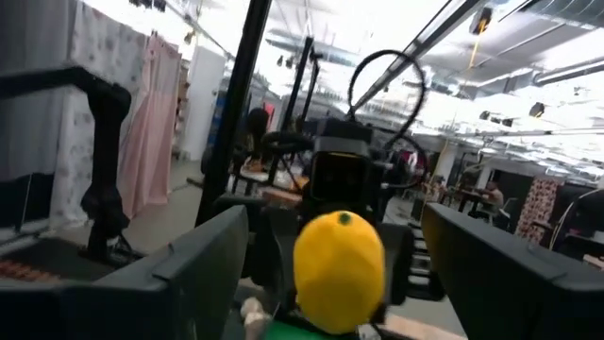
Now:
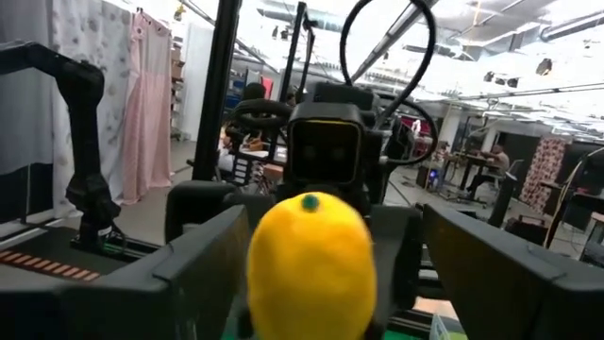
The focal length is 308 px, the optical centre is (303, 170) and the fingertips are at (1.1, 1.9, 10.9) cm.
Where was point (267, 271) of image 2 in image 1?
[311, 263]
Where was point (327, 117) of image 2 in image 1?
[343, 151]
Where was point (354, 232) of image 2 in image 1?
[373, 240]
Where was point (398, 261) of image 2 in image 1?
[395, 266]
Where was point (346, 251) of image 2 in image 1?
[368, 253]
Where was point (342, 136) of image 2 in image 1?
[354, 166]
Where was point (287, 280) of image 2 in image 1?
[326, 270]
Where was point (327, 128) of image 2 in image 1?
[343, 160]
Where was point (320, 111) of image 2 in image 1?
[338, 146]
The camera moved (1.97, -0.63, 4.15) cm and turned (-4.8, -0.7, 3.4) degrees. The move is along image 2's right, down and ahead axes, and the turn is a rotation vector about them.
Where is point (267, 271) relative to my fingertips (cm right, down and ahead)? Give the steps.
Same point in image 1: (311, 263)
Lens distortion: small
With the camera's turn undone = (311, 263) rotated by (4.8, 0.7, -3.4) degrees = (319, 235)
Shift in x = 319 - 267 = 52 px
Pixels from centre = 319 - 303 = 16 px
Depth = (focal length * move right - pixels from centre * move ahead) / shift = (308 * 1.97 - 16 * 4.15) / 52 = (606.76 - 66.4) / 52 = 540.36 / 52 = 10.4 cm
Right of the camera = (x - centre x) * depth / focal length = (267 - 303) * 10.4 / 308 = -1.2 cm
Down from the camera = (y - centre y) * depth / focal length = (271 - 170) * 10.4 / 308 = 3.4 cm
From the fingertips = (right, down, depth) - fingertips = (-1.2, 3.4, 10.4) - (1.1, 1.9, 10.9) = (-2.3, 1.5, -0.5) cm
Between the fingers? maybe
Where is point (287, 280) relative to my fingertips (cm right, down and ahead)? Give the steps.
Same point in image 1: (326, 270)
Lens distortion: small
With the camera's turn undone = (326, 270) rotated by (4.8, 0.7, -3.4) degrees = (334, 241)
Shift in x = 334 - 287 = 47 px
Pixels from centre = 334 - 303 = 31 px
Depth = (focal length * move right - pixels from centre * move ahead) / shift = (308 * 1.97 - 31 * 4.15) / 47 = (606.76 - 128.65) / 47 = 478.11 / 47 = 10.2 cm
Right of the camera = (x - centre x) * depth / focal length = (287 - 303) * 10.2 / 308 = -0.5 cm
Down from the camera = (y - centre y) * depth / focal length = (280 - 170) * 10.2 / 308 = 3.6 cm
From the fingertips = (right, down, depth) - fingertips = (-0.5, 3.6, 10.2) - (1.1, 1.9, 10.9) = (-1.6, 1.7, -0.7) cm
Between the fingers? maybe
